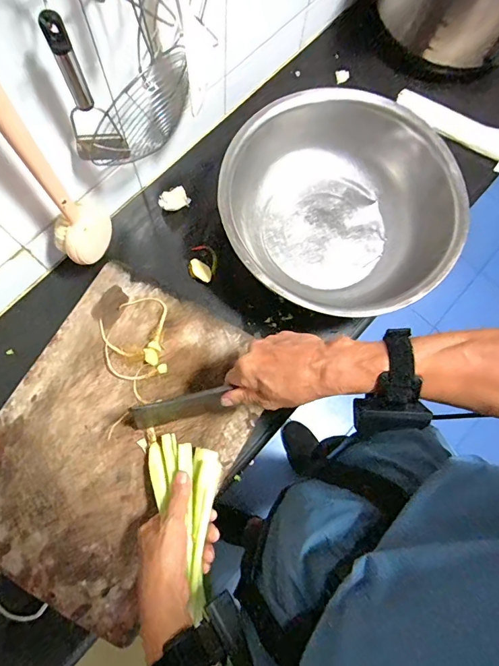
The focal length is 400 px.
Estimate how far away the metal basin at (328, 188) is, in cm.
58.9
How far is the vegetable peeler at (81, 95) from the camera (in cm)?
39.8
